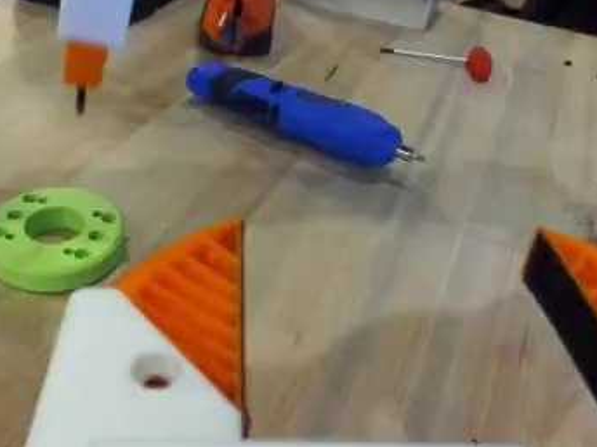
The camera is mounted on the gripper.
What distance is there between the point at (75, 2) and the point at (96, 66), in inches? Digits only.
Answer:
1.4
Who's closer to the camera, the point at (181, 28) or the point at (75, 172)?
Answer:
point at (75, 172)
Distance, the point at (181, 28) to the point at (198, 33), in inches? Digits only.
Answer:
1.4
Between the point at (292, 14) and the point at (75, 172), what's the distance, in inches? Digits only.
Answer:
17.4
